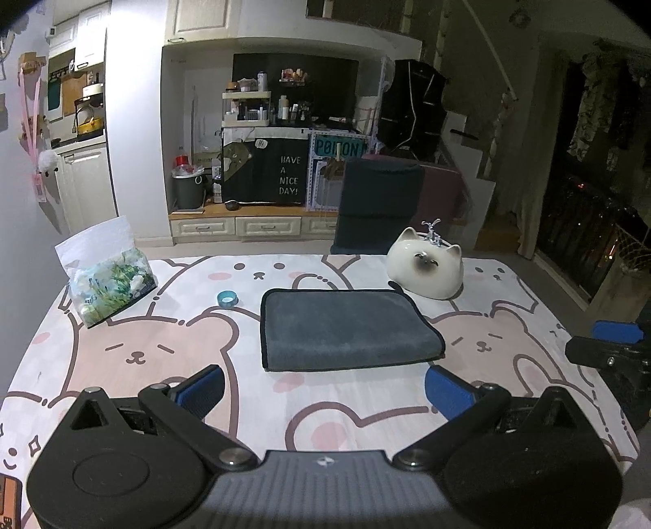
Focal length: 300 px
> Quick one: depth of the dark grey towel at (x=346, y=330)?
Approximately 51 cm.
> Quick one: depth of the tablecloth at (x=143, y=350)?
Approximately 44 cm.
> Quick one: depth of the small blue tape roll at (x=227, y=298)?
Approximately 56 cm.
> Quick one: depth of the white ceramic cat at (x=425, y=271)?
Approximately 60 cm.
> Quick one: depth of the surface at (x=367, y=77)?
Approximately 180 cm.
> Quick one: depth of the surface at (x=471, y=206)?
Approximately 231 cm.
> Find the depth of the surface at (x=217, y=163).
Roughly 205 cm from the viewpoint.
